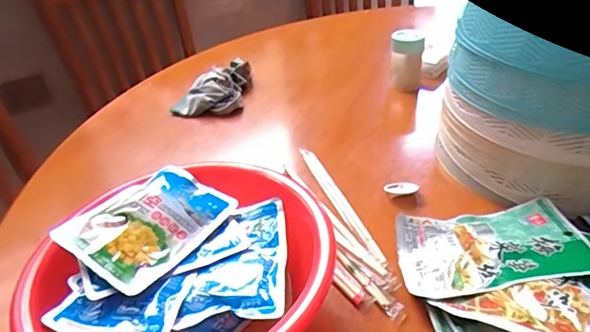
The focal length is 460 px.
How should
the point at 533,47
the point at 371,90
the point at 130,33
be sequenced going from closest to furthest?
the point at 533,47, the point at 371,90, the point at 130,33

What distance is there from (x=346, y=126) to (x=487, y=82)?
0.232 metres

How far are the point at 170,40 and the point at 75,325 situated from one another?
1.266 meters

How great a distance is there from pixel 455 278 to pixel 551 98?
17.6cm

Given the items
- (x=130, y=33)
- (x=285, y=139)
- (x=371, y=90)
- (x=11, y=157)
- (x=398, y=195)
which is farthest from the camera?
(x=130, y=33)

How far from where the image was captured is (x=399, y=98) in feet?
2.333

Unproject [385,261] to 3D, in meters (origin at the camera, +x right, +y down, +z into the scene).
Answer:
(0.082, 0.086, 0.413)

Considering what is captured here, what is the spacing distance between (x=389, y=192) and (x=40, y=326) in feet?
1.122

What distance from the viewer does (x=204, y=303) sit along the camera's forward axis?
336 millimetres

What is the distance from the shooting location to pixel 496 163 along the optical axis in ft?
1.526

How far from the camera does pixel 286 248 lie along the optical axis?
37.8 centimetres

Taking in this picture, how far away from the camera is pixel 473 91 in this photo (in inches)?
18.04

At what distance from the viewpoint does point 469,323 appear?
34.4 centimetres

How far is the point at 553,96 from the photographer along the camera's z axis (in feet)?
1.292

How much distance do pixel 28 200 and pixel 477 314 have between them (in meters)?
0.526

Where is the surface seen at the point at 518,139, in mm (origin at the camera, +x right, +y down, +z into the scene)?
(210, -24, 433)

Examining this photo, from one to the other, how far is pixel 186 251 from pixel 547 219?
1.059 ft

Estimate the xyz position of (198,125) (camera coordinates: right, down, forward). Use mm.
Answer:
(-141, -59, 678)

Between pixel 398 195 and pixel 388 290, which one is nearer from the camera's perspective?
pixel 388 290

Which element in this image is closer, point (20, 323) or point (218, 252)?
point (20, 323)

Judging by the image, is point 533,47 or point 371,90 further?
point 371,90

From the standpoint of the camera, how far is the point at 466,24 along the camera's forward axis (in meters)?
0.458

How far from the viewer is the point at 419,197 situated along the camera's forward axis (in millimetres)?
494
